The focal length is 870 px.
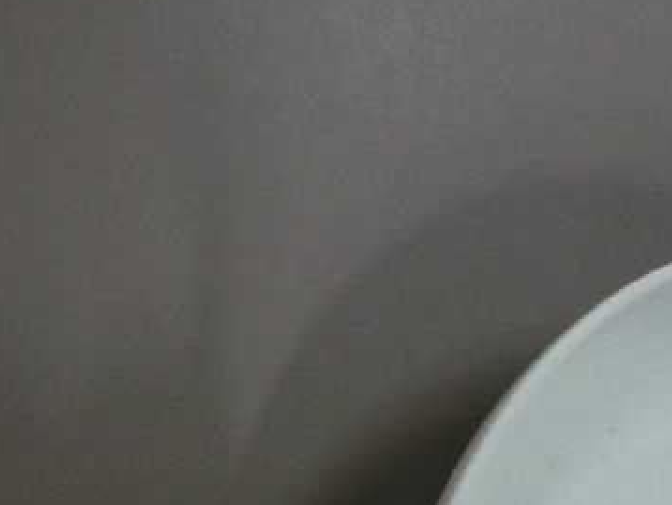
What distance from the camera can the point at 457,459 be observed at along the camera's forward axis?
187mm

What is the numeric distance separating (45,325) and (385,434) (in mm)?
71

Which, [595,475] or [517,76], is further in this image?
[517,76]

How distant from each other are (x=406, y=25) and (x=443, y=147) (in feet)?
0.092

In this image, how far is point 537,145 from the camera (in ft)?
0.679

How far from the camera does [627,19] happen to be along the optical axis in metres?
0.223

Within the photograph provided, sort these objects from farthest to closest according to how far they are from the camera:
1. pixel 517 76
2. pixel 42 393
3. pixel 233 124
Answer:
pixel 517 76 → pixel 233 124 → pixel 42 393

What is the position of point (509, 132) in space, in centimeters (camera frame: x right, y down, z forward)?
(4.0, -2.7, 20.4)

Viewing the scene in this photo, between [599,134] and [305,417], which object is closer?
[305,417]

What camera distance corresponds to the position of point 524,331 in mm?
198

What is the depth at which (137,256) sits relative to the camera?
0.539ft

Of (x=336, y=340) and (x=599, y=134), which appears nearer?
(x=336, y=340)

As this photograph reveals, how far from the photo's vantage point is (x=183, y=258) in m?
0.168

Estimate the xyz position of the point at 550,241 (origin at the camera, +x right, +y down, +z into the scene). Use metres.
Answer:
(0.050, -0.003, 0.205)

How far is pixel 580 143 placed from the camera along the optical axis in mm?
212

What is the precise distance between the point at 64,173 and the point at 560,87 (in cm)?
11.8

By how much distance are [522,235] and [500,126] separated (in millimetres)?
25

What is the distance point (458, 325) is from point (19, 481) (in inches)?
3.75

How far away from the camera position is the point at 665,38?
0.748ft

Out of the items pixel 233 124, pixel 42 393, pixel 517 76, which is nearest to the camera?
pixel 42 393

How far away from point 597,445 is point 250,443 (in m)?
0.075

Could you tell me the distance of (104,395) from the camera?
158mm

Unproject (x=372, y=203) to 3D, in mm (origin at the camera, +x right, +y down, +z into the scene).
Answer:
(8, -10, 187)
